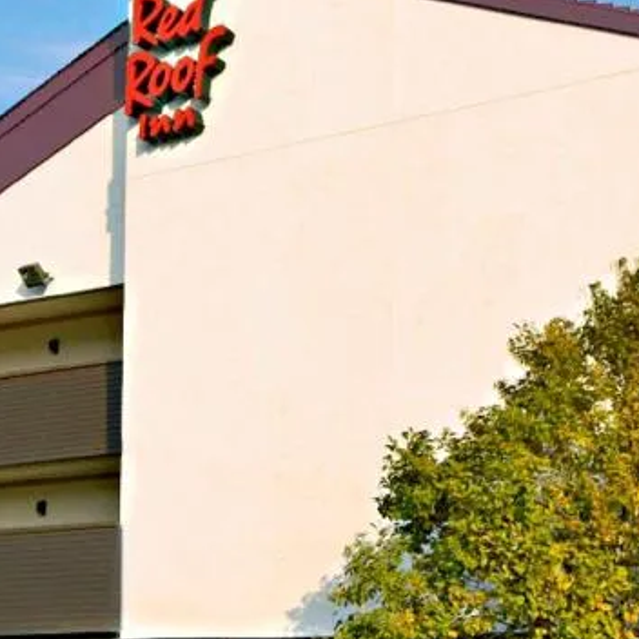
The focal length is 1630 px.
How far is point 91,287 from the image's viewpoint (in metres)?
28.7

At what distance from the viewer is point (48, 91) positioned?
2969 centimetres

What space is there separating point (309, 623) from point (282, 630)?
1.59 feet

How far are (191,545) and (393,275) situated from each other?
5485 millimetres

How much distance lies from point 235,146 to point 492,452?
10.7 meters

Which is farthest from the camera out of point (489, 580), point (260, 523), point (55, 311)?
point (55, 311)

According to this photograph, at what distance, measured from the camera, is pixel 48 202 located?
2961cm

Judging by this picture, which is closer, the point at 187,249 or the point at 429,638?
the point at 429,638

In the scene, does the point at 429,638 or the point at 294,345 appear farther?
the point at 294,345

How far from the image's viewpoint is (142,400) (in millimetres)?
26717

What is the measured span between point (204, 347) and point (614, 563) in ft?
37.5

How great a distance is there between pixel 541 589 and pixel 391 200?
9.77m

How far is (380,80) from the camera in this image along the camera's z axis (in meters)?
24.9

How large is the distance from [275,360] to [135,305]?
3.11 metres

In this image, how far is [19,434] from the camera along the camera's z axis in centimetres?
2889

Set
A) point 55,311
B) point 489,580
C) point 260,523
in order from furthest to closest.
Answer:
point 55,311, point 260,523, point 489,580

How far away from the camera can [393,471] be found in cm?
1827

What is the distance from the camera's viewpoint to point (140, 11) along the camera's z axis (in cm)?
2802

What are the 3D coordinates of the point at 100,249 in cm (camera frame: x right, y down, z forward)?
(-387, -123, 2884)

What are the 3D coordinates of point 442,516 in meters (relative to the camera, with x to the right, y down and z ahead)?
(1.35, 2.16, 17.78)

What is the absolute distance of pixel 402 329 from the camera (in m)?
24.0

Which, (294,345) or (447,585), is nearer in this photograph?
(447,585)

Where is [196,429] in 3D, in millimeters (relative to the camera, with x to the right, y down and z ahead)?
(-1962, 1758, 25966)
